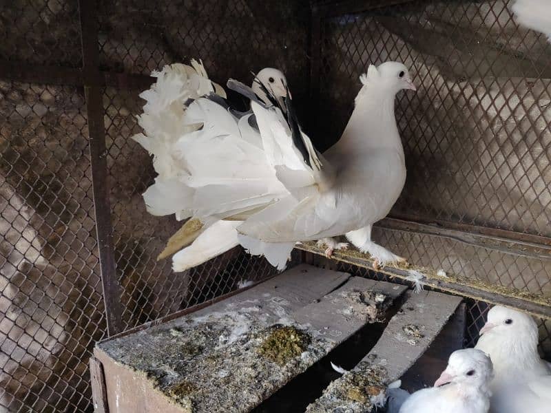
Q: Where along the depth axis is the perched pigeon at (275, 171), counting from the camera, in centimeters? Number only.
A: 46.8
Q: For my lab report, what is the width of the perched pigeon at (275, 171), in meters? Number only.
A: 0.248
